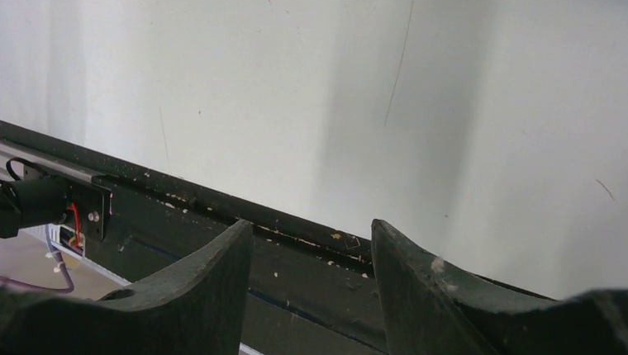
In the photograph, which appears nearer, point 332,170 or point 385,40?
point 385,40

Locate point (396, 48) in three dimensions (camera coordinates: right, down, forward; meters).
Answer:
(0.062, -0.097, 0.270)

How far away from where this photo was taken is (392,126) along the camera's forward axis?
0.909 feet

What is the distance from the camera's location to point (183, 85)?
376mm

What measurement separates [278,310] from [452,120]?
231 mm

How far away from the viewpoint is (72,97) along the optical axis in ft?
1.552

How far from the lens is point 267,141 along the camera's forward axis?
1.092 feet

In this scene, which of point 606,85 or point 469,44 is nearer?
point 606,85

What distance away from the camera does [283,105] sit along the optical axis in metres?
0.321

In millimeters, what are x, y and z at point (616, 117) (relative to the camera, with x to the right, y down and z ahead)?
(181, -36, 213)

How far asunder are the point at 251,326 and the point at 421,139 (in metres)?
0.248

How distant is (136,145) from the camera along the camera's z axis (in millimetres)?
421

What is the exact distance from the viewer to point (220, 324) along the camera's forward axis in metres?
0.097

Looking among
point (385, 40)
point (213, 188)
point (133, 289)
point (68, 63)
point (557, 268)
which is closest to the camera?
point (133, 289)

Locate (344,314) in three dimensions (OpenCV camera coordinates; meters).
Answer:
(0.027, 0.120, 0.308)

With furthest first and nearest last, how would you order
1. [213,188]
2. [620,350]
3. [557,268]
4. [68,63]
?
[68,63]
[213,188]
[557,268]
[620,350]

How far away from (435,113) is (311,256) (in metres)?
0.161

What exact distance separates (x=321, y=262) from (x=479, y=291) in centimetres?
24.9

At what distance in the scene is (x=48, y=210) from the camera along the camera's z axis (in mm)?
452

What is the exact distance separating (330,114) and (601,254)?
21.2 centimetres

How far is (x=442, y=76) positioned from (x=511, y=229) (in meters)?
0.118

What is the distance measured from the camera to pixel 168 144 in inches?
15.53

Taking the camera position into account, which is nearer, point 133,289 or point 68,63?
point 133,289
